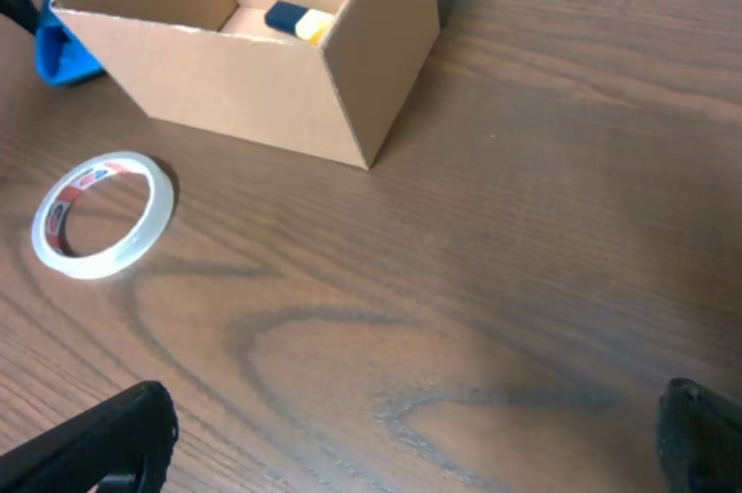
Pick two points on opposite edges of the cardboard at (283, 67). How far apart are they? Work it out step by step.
True size ≈ 20.9 cm
Edge pixels: (105, 67), (419, 67)
Size in pixels = 419 − 105 = 314 px
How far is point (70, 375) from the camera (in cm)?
28.6
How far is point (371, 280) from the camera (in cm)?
28.3
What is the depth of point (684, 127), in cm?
29.8
